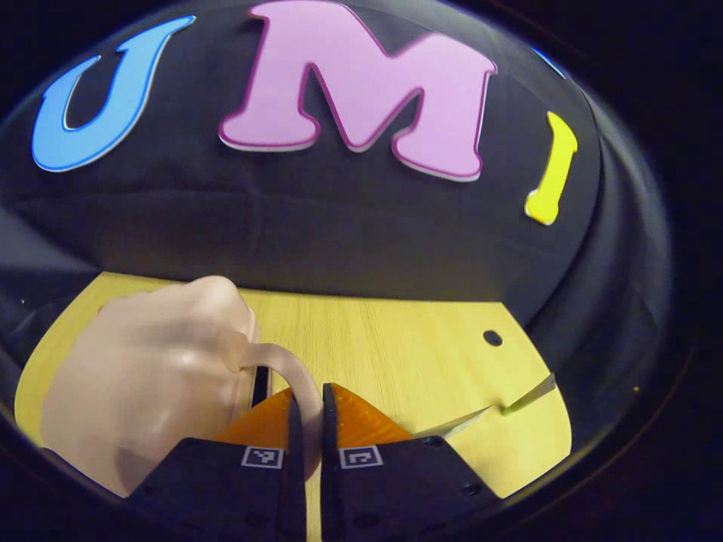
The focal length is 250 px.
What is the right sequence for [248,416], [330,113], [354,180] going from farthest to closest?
1. [354,180]
2. [330,113]
3. [248,416]

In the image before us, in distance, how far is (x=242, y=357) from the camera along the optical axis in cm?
14.1

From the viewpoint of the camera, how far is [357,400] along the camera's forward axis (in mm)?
110

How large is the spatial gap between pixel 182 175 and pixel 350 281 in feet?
1.140

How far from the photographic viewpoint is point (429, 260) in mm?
431

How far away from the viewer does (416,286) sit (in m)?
0.480

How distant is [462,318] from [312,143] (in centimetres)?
52.3

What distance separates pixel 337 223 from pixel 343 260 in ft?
0.272

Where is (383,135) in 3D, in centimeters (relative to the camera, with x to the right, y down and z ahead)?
(3.7, -19.2, 25.8)

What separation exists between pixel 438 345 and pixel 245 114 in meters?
0.537

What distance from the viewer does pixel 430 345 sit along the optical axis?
0.450 metres

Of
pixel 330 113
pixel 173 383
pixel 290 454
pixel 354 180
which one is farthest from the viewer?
pixel 354 180

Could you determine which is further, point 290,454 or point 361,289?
point 361,289

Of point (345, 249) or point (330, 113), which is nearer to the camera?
point (330, 113)

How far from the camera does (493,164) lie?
31.1 cm

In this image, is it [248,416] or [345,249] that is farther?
[345,249]

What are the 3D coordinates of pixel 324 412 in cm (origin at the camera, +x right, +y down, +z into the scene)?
(-1.5, 8.0, 9.9)

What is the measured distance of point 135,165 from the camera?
0.190 metres

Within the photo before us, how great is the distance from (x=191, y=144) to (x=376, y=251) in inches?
13.13

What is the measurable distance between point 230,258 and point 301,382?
0.332m

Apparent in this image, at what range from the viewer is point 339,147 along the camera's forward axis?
263 millimetres

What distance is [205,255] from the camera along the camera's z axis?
0.351m

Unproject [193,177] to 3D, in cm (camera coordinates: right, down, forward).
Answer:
(-21.7, -14.9, 24.3)
